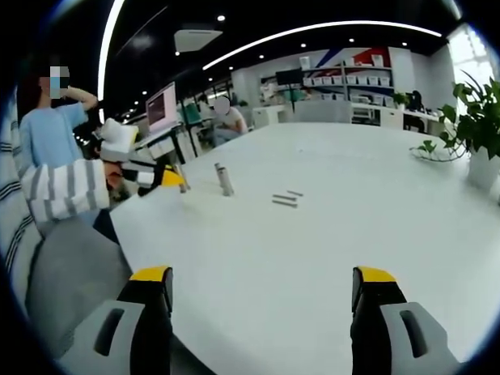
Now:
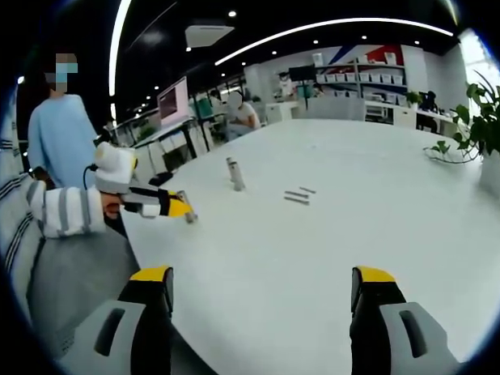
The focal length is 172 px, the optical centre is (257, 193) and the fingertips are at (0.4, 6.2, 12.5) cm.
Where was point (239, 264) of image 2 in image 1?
[231, 266]
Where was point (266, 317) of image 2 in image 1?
[261, 316]
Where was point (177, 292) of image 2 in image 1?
[176, 293]
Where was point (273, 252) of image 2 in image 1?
[264, 254]
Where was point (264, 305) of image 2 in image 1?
[258, 305]
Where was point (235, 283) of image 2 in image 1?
[228, 285]
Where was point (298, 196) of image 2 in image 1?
[286, 199]
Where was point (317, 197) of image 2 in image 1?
[305, 199]
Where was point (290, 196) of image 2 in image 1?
[277, 200]
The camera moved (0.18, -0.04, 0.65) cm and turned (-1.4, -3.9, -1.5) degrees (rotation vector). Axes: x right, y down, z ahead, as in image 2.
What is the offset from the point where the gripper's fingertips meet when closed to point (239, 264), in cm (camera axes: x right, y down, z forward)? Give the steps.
Match in image 1: (231, 266)
Lens distortion: small
Without the rotation = (231, 266) rotated by (1.4, 3.9, 1.5) degrees = (241, 260)
Disparity in y = 260 - 264 = -4 px, too small to triangulate
Depth by eye ≈ 21.5 cm
Right of the camera ≈ -2.5 cm
Down from the camera ≈ 9.5 cm
From the fingertips = (right, down, depth) - fingertips = (-2.5, 9.5, 21.5) - (0.4, 6.2, 12.5) = (-2.9, 3.3, 9.0) cm
If I closed now, would that point be between the fingertips? no
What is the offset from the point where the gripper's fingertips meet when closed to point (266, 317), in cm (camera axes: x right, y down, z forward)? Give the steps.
Match in image 1: (261, 316)
Lens distortion: too large to triangulate
Depth by eye ≈ 14.5 cm
Right of the camera ≈ 0.9 cm
Down from the camera ≈ 12.9 cm
From the fingertips = (right, down, depth) - fingertips = (0.9, 12.9, 14.5) - (0.4, 6.2, 12.5) = (0.5, 6.7, 2.0) cm
If I closed now, would that point be between the fingertips? no
